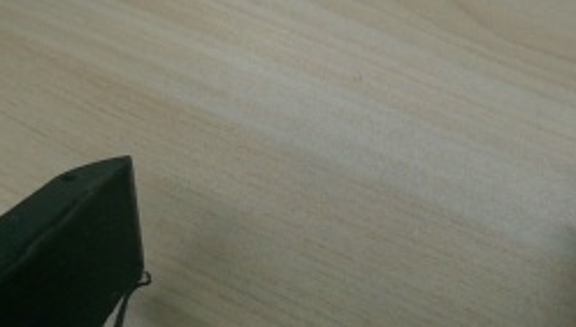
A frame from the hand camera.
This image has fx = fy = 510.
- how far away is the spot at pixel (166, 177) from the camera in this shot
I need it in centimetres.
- 11.6 centimetres
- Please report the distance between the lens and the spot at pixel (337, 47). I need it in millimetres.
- 126 millimetres
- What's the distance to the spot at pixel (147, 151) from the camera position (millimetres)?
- 120 millimetres
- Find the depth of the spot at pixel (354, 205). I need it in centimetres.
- 10.7 centimetres
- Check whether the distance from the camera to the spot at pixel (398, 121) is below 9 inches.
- yes
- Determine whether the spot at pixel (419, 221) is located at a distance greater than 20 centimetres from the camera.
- no
